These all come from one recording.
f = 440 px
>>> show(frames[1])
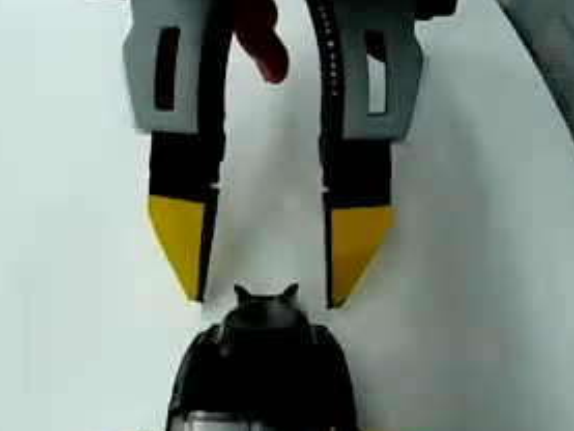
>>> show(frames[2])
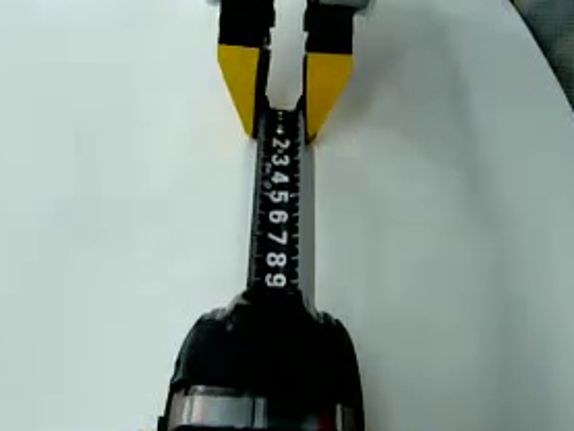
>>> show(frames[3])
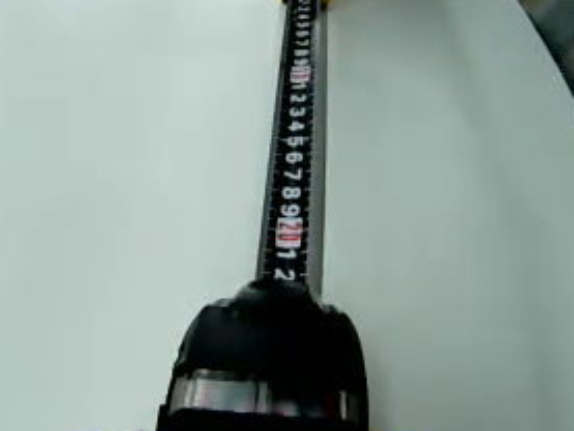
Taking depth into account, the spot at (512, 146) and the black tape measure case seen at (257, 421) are 21.1 cm apart.
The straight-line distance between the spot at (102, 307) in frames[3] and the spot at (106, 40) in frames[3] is 20.1 cm.
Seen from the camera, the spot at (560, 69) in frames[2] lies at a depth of 28.5 cm.
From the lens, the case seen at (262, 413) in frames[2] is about 8.0 cm away.
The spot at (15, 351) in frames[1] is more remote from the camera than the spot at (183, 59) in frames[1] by 3.6 cm.
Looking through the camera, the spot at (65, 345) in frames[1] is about 17.3 cm away.
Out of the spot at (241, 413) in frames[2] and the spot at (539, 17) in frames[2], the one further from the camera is the spot at (539, 17) in frames[2].
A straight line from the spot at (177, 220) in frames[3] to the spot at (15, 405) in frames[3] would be 11.5 cm long.
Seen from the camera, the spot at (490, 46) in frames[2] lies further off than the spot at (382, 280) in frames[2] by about 8.3 cm.
